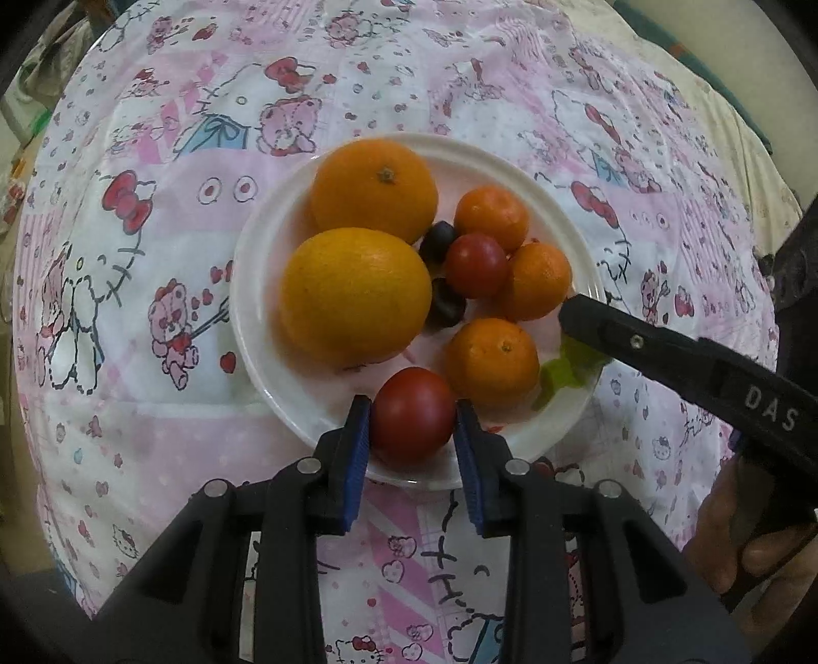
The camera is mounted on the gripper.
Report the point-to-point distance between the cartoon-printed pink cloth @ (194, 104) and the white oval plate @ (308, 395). The direct distance between the cartoon-printed pink cloth @ (194, 104) and the white oval plate @ (308, 395) works out to 23.3cm.
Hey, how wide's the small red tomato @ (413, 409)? In reality, the small red tomato @ (413, 409) is 3.0cm wide.
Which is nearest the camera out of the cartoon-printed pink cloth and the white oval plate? When the cartoon-printed pink cloth and the white oval plate are compared by distance to the camera, the closer is the white oval plate.
